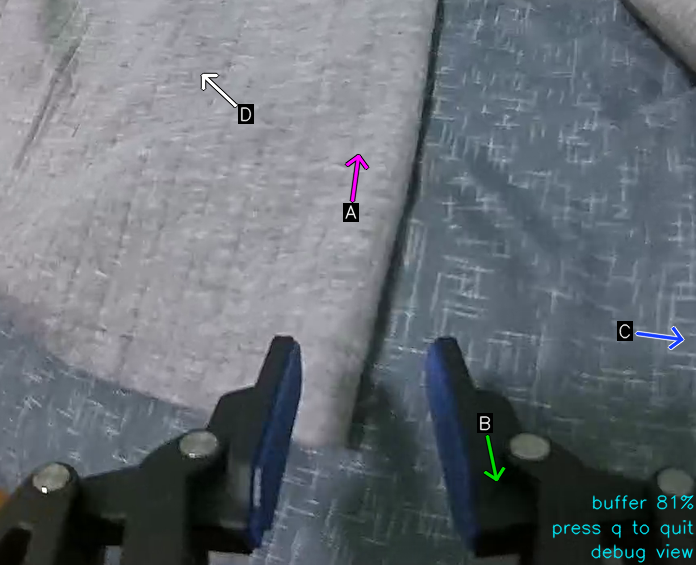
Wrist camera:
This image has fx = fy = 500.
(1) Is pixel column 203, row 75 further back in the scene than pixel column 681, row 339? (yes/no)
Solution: yes
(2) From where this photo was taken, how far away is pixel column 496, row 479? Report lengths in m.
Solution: about 0.076 meters
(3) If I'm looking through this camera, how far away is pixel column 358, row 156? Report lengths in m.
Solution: about 0.201 meters
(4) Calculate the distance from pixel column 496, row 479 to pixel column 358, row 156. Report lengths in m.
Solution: about 0.153 meters
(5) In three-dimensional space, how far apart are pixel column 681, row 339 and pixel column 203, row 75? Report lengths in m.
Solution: about 0.248 meters
